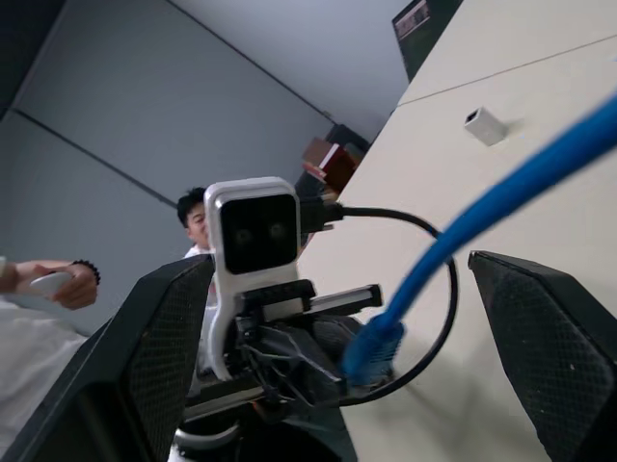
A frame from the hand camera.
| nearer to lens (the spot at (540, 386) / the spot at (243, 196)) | The spot at (540, 386) |
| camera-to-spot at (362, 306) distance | 7.7 inches |
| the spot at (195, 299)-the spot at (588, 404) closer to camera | The spot at (588, 404) |
